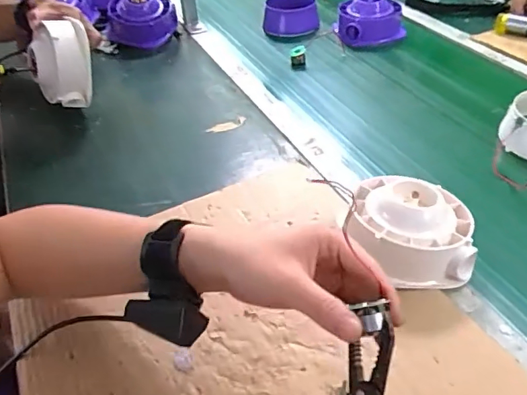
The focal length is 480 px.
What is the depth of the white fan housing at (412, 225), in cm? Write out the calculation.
Endpoints: (347, 230), (474, 230)
Real size ≈ 13.5 cm
Size in pixels = 474 - 347 = 127 px
Distance = focal length × real size / size in pixels = 480 × 13.5 / 127 = 51.0 cm
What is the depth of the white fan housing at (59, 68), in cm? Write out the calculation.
Endpoints: (67, 17), (67, 107)
Real size ≈ 14.3 cm
Size in pixels = 107 - 17 = 90 px
Distance = focal length × real size / size in pixels = 480 × 14.3 / 90 = 76.3 cm
